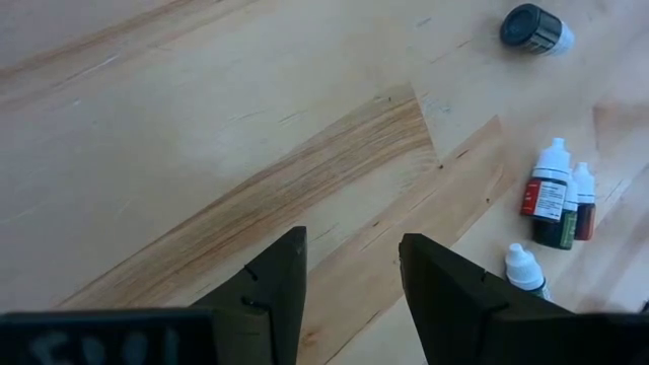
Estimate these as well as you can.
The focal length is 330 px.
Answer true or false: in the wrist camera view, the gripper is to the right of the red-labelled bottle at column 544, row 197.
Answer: false
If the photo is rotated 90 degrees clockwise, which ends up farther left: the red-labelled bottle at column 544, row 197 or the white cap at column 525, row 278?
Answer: the white cap
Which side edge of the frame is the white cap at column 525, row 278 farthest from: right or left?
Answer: left
